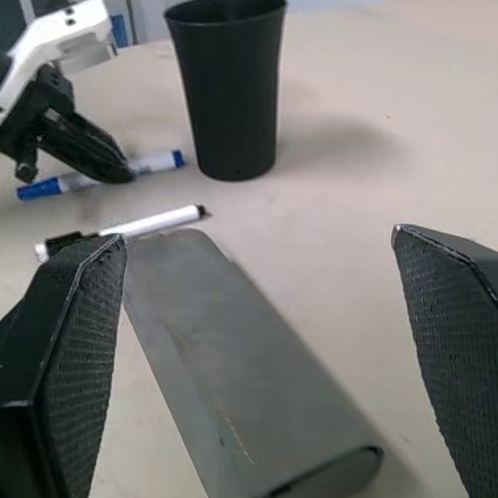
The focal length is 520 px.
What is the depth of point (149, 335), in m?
0.243
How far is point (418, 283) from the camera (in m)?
0.093
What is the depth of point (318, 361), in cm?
23.3
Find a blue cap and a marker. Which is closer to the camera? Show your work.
Blue cap: at (46, 187), depth ≈ 40.0 cm
Marker: at (189, 214), depth ≈ 34.6 cm
Comparison: 34.6 < 40.0
Answer: marker
